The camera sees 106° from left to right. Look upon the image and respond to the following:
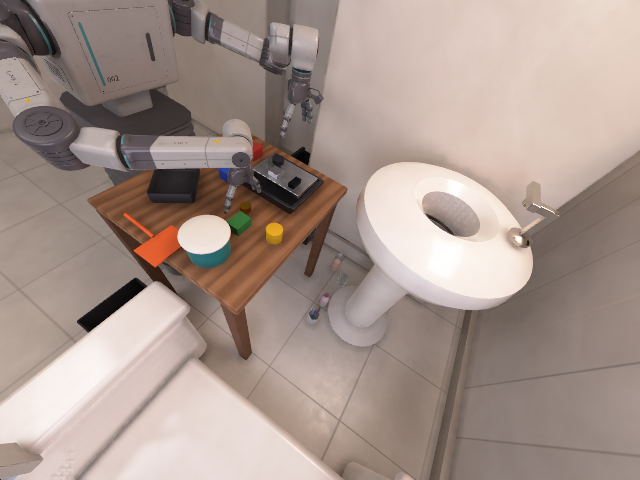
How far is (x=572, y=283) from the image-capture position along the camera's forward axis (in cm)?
111.1

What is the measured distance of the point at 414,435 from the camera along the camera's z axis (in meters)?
1.260

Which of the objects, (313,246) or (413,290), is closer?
(413,290)

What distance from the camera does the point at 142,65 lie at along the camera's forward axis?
81.1 cm

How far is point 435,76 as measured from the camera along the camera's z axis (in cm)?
87.4

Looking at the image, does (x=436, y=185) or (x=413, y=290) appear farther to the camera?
(x=436, y=185)

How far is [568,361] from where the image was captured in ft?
3.042

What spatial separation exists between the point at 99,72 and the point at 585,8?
1.357 m

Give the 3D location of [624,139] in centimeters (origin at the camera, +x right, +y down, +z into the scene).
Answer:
(92.1, -30.4, 73.2)

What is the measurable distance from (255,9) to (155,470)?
7.698 feet

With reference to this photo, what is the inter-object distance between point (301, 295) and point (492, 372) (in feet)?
3.658

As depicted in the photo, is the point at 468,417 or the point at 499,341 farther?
the point at 499,341

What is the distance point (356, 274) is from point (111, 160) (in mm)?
1498

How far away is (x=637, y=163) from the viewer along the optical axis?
3.812 feet

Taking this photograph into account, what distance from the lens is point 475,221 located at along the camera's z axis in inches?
32.36

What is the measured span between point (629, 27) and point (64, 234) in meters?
2.623

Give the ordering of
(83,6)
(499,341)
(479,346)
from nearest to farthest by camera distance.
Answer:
1. (83,6)
2. (499,341)
3. (479,346)

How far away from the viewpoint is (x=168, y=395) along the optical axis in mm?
1012

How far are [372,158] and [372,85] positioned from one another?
12.41 inches

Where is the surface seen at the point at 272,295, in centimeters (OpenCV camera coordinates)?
(-30.6, 35.8, 155.8)

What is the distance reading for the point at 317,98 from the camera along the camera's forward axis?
29.30 inches

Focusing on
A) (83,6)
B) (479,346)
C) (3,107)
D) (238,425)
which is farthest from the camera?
(3,107)

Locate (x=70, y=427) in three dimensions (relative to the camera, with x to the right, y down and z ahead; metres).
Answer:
(-0.715, 0.537, 0.693)
